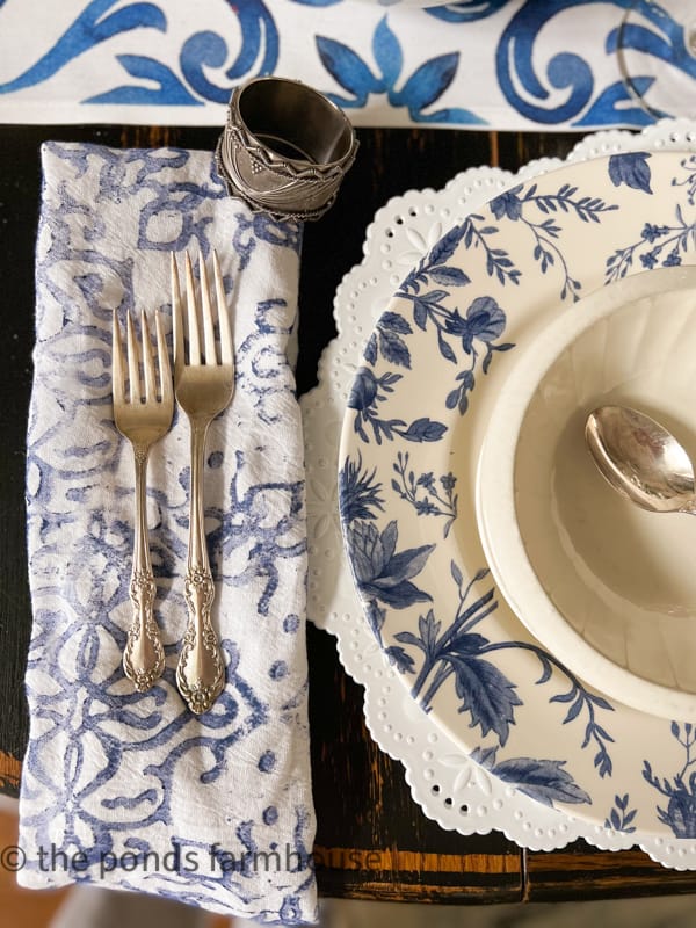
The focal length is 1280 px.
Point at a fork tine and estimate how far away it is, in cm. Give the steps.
Pixel: (176, 314)
Edge pixels: (173, 252), (179, 371)
Size in pixels = √((179 − 173)² + (371 − 252)²) = 119 px
True size ≈ 4.8 cm
Distance from the camera = focal length × true size ÷ size in pixels = 1280 × 4.8 ÷ 119 = 51.6 cm
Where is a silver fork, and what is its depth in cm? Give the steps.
Pixel: (200, 408)
Edge pixels: (200, 255), (200, 711)
Size in pixels = 711 − 255 = 456 px
True size ≈ 17.8 cm
Distance from the camera = focal length × true size ÷ size in pixels = 1280 × 17.8 ÷ 456 = 50.0 cm
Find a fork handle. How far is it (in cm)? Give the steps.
Pixel: (200, 599)
Edge pixels: (197, 420), (200, 712)
Size in pixels = √((200 − 197)² + (712 − 420)²) = 292 px
True size ≈ 11.1 cm
Distance from the camera = focal length × true size ÷ size in pixels = 1280 × 11.1 ÷ 292 = 48.7 cm
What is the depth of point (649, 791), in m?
0.46
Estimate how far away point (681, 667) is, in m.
0.45
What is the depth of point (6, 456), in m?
0.52
